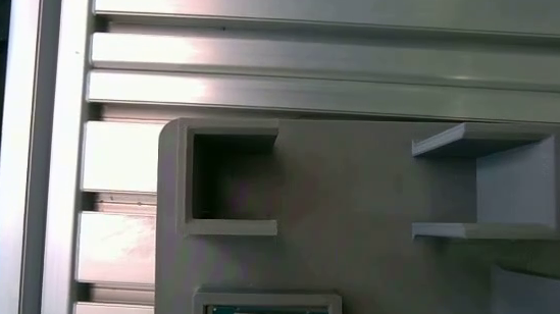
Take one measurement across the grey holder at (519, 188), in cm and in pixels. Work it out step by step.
Physical span: about 3.7 cm
Edges: (488, 124), (488, 238)
Span in the image = 238 - 124 = 114 px
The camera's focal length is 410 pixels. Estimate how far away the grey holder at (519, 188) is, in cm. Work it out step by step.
Depth = focal length * physical span / span in the image = 410 * 3.7 / 114 = 13.3 cm
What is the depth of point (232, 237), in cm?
17.0
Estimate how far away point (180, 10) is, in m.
0.18
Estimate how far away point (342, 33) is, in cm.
18.0
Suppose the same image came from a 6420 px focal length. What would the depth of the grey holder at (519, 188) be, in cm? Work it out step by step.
Depth = focal length * physical span / span in the image = 6420 * 3.7 / 114 = 208.4 cm
